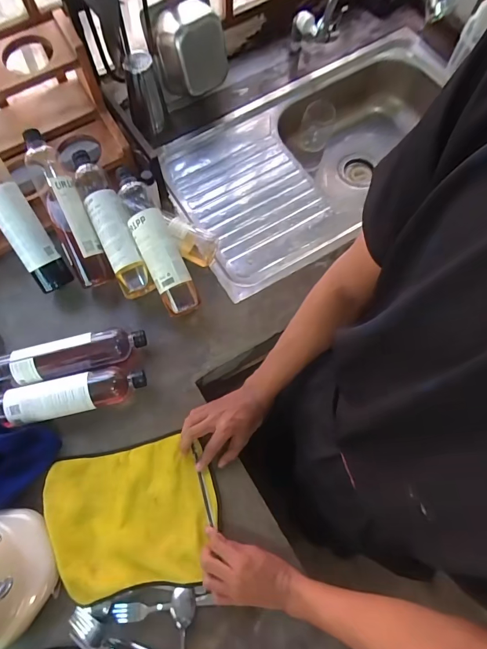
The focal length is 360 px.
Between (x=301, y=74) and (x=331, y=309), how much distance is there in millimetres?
758

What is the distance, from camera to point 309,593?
0.451m

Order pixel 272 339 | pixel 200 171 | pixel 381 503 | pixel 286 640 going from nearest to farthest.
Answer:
pixel 381 503, pixel 286 640, pixel 272 339, pixel 200 171

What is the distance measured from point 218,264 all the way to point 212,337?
0.534ft

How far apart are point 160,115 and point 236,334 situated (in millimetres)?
590

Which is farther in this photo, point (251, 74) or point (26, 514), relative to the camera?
point (251, 74)

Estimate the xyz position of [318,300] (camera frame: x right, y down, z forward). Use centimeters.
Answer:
(9.3, -2.8, 47.6)

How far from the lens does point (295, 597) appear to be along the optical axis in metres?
0.459

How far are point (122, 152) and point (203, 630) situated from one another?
0.837m

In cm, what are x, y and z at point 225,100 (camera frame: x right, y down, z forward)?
(-5.0, -52.3, 90.7)

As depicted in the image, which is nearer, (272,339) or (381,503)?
(381,503)

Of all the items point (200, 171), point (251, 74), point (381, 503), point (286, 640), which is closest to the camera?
point (381, 503)

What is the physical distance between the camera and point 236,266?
30.07 inches

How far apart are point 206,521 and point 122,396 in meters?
0.252

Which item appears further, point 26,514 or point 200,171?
point 200,171

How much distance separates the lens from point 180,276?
0.642 metres

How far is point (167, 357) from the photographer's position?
662 millimetres

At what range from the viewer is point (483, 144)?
0.685 ft

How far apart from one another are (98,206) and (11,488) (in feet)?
1.647

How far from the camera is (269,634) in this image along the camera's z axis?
0.502 meters

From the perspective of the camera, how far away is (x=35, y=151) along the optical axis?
638 mm

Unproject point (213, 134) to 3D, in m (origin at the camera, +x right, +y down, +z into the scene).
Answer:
(-0.078, -0.441, 0.893)

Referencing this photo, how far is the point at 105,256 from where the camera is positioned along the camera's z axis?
669 mm
